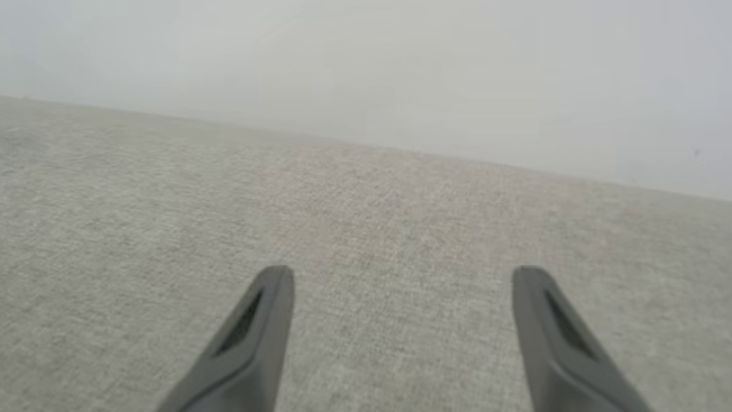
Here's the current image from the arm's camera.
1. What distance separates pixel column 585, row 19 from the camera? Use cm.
39.2 centimetres from the camera.
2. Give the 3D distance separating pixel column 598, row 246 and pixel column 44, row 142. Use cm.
Just about 27.6 centimetres.
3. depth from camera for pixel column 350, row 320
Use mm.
Somewhere near 157 millimetres.
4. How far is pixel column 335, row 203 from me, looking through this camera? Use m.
Looks like 0.228 metres.
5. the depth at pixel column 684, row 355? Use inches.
Maybe 5.6 inches.
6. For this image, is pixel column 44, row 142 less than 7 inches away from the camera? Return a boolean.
False
